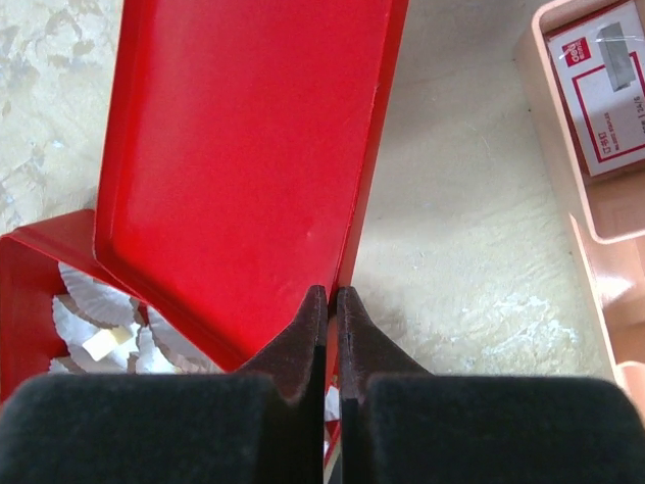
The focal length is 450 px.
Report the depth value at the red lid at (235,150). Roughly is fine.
20 cm.
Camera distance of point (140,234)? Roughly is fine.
26 cm.
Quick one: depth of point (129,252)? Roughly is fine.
27 cm.
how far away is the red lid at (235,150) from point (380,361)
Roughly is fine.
14 cm.
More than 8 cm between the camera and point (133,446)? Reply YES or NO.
NO.
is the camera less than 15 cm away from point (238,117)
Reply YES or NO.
NO.
